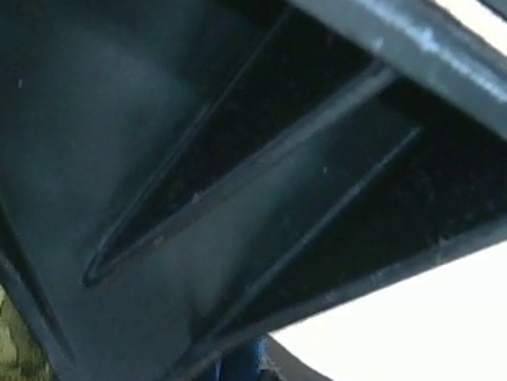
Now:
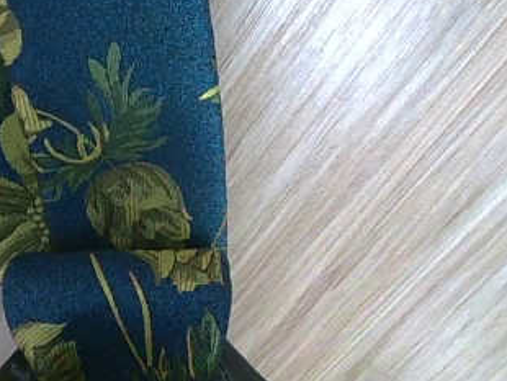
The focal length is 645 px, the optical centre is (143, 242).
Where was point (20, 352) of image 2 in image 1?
on the gripper
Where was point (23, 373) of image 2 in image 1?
on the gripper
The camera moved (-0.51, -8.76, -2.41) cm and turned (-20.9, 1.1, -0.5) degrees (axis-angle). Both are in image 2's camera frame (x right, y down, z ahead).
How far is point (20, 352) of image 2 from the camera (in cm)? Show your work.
In image 1: it moves with the camera, so can't triangulate
Depth by eye ≈ 11.4 cm
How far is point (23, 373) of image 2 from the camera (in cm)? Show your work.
In image 1: it moves with the camera, so can't triangulate
Depth by eye ≈ 10.3 cm
